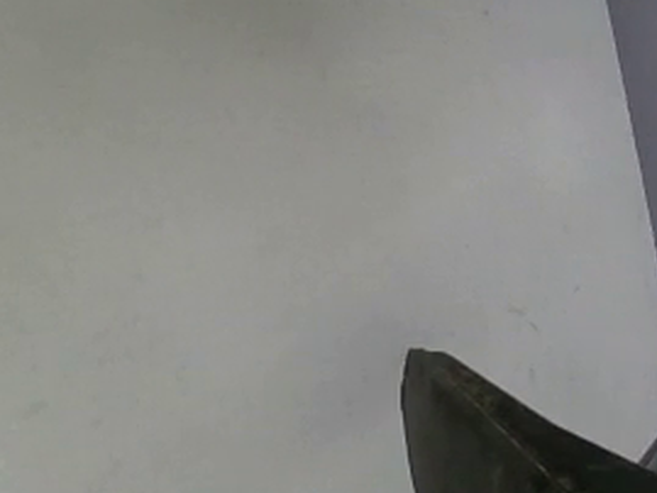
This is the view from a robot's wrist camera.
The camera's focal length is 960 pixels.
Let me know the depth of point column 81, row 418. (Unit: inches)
About 11.2 in.
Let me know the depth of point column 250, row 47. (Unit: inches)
About 14.5 in.
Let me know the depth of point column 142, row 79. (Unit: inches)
About 12.6 in.
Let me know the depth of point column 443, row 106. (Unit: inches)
About 19.2 in.
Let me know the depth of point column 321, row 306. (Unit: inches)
About 15.3 in.
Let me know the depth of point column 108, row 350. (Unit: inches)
About 11.6 in.
